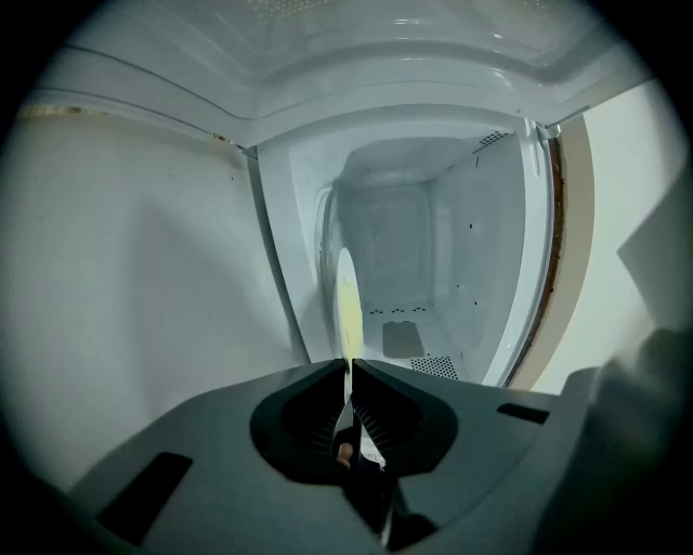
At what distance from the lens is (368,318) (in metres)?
0.360

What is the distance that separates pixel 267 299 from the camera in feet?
0.458

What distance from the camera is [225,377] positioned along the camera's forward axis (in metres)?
0.082

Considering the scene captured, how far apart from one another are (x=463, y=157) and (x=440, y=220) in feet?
0.501

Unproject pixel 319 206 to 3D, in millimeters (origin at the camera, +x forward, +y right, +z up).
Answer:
(159, -27, 75)

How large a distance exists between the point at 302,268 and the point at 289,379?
0.288 feet

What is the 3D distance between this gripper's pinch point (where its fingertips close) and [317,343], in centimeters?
7.2

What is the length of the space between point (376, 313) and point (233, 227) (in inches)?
12.79

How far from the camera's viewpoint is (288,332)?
161 millimetres

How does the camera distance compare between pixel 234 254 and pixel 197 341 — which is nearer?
pixel 197 341

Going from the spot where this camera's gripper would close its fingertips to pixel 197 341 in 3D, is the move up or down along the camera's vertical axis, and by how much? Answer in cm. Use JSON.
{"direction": "up", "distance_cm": 1.8}

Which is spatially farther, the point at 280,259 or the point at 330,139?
the point at 280,259

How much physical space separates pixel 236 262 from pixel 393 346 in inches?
10.67

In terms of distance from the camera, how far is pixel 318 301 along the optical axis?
0.150 m

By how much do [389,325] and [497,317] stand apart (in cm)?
20.9

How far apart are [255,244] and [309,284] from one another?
0.059 m

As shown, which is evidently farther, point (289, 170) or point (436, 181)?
point (436, 181)

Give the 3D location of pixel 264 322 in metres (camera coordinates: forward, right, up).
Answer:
(0.130, -0.070, -0.037)

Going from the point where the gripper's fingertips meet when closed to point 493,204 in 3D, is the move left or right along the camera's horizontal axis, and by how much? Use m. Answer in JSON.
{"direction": "right", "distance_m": 0.148}

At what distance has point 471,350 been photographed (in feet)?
0.627

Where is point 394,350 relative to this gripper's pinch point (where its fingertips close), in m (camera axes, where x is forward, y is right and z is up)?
(0.155, 0.076, -0.070)

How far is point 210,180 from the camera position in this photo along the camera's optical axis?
3.29 inches

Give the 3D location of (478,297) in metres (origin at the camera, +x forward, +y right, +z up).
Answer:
(0.194, 0.185, -0.025)

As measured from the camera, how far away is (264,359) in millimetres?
122

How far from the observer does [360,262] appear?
36.5 cm

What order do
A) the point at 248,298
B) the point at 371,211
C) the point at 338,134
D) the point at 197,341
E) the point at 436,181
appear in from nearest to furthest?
the point at 197,341, the point at 338,134, the point at 248,298, the point at 436,181, the point at 371,211

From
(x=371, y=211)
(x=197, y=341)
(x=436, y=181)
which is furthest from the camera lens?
(x=371, y=211)
